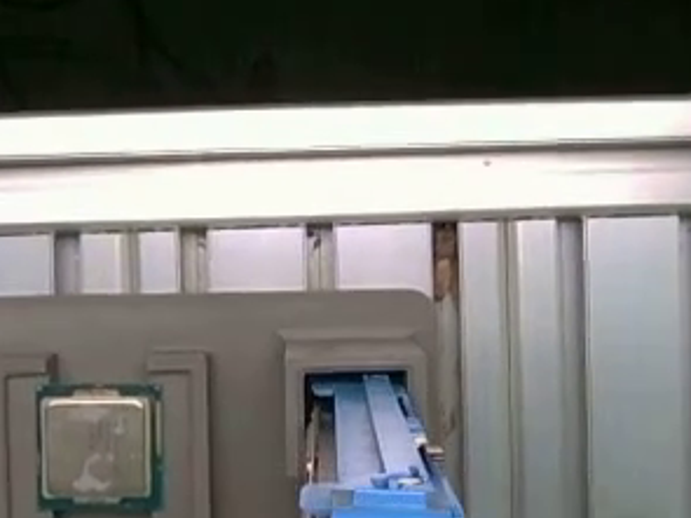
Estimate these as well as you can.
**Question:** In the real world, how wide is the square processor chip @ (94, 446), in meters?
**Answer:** Best guess: 0.036 meters.

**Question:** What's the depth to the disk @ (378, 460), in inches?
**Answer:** Around 6.8 inches.

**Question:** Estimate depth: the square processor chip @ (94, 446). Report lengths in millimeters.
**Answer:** It's roughly 273 millimeters from the lens.

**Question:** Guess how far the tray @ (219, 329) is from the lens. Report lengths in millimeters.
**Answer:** Its depth is about 286 millimeters.

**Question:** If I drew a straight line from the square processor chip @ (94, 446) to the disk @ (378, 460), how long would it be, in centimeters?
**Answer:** About 12.9 centimeters, straight-line.

